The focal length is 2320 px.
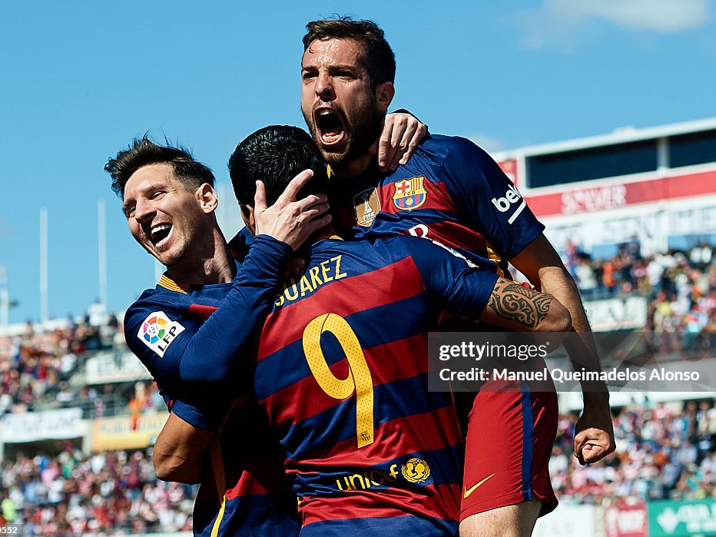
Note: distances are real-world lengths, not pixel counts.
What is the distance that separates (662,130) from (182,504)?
21920 mm

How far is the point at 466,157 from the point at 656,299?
43.6 meters

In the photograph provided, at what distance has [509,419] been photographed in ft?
27.7

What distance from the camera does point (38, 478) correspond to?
203ft

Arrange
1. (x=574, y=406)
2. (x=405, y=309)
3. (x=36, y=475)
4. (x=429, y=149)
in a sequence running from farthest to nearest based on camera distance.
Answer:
(x=36, y=475) → (x=574, y=406) → (x=429, y=149) → (x=405, y=309)

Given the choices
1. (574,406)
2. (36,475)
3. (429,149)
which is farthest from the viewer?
(36,475)

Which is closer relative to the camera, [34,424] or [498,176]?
[498,176]

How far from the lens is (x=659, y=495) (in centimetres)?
4217

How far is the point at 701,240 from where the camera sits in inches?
2153

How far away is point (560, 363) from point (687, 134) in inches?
2247

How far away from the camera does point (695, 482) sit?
41297mm

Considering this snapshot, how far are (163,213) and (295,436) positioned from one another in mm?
1596

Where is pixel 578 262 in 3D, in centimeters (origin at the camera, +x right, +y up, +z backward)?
(554, 15, -5845)

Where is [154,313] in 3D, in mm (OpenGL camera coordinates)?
(-791, -176, -9037)

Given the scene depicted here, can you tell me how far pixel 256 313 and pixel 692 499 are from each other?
3395cm

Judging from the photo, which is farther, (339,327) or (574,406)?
(574,406)

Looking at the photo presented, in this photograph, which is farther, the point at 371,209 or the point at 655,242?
the point at 655,242

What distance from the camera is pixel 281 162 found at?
862 centimetres

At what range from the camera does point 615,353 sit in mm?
38668

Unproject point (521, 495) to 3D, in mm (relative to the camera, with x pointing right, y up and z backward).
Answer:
(582, -811, -8283)

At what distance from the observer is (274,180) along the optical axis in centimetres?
865

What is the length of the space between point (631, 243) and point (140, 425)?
580 inches

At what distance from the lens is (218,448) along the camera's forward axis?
9404mm
